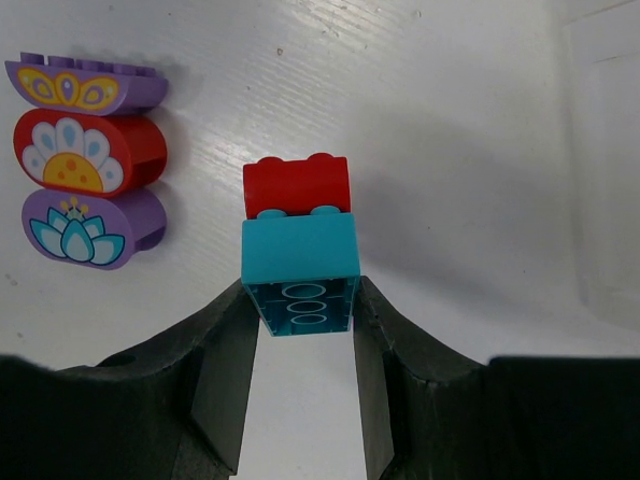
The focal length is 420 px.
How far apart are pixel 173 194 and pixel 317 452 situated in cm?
18.0

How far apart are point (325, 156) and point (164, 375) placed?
0.084 meters

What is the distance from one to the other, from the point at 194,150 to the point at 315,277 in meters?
0.137

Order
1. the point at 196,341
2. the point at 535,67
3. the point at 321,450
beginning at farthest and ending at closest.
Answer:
1. the point at 321,450
2. the point at 535,67
3. the point at 196,341

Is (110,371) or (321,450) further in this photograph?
(321,450)

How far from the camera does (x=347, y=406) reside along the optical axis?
0.251 meters

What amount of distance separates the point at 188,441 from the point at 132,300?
206mm

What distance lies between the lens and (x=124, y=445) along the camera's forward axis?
0.056 metres

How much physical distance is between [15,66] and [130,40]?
52 mm

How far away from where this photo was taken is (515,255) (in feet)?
0.673

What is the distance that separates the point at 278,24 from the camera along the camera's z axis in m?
0.192

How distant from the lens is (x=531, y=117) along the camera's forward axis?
185 mm

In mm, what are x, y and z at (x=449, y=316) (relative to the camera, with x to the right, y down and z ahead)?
(68, 40, 222)

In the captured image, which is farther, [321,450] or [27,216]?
[321,450]

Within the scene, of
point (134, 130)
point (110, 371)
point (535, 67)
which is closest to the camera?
point (110, 371)

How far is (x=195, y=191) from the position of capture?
22.6 cm

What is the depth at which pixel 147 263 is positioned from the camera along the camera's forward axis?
0.245 metres

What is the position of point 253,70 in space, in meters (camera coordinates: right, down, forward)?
(-0.032, -0.082, 0.201)

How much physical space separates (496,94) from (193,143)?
149 mm

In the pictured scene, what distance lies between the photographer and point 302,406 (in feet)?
0.842

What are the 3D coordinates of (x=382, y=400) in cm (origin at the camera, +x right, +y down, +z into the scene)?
(1.0, 2.7, 7.1)

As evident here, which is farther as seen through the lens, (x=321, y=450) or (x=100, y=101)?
(x=321, y=450)

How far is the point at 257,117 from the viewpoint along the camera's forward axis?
208mm
